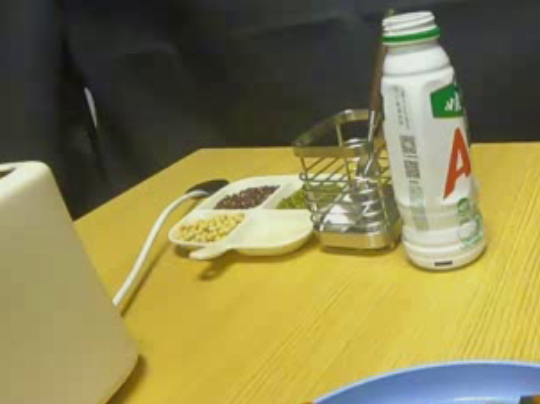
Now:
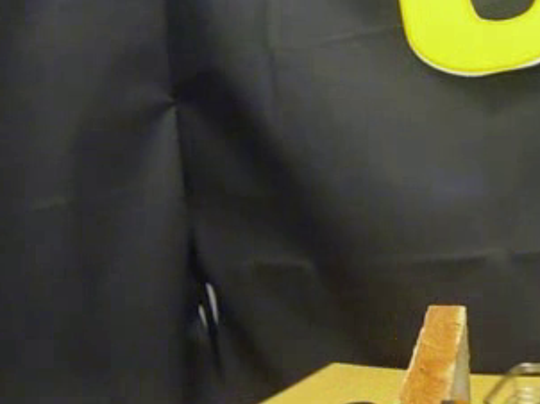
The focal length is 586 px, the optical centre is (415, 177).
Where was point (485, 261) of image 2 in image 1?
[335, 25]
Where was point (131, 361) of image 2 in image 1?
hidden
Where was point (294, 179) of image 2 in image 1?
out of view
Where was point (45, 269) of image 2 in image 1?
out of view
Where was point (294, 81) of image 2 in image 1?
out of view
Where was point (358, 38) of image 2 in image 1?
out of view
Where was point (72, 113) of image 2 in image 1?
out of view
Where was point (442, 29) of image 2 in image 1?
out of view
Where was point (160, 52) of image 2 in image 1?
out of view
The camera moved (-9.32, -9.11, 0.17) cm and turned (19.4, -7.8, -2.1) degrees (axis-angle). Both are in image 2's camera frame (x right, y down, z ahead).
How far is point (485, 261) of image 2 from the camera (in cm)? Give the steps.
In image 1: (335, 25)
Lens distortion: too large to triangulate
Depth by eye ≈ 81.6 cm
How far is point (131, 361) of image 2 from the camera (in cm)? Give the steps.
In image 1: hidden, so can't triangulate
Depth by eye ≈ 89.5 cm
